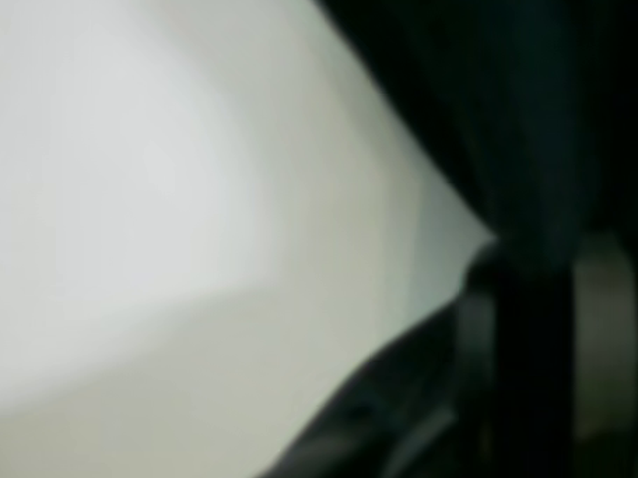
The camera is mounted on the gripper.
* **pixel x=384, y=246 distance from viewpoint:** 0.124 m
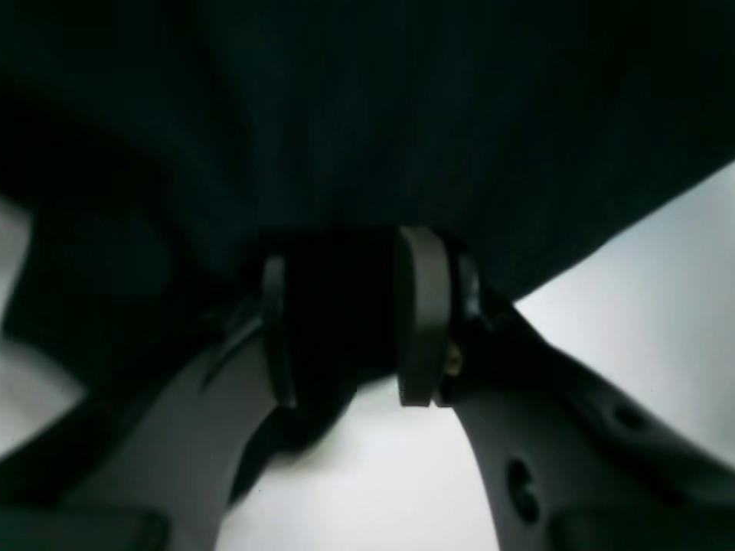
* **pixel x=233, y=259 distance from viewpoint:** 0.121 m
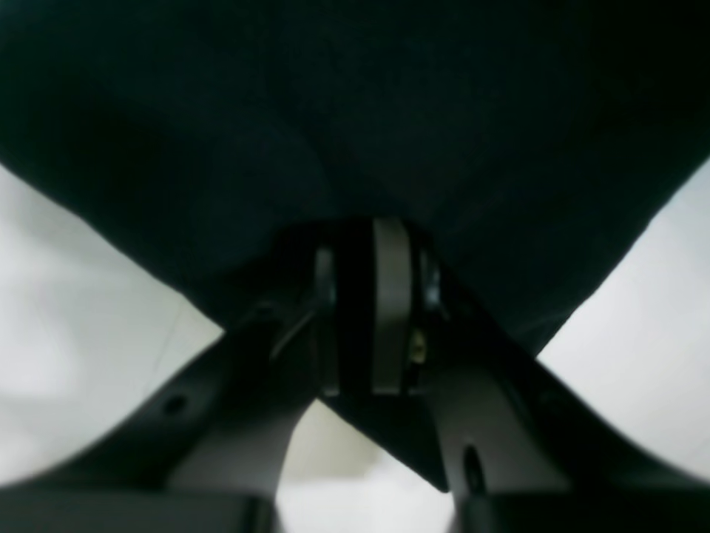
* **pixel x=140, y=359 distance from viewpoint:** 0.123 m
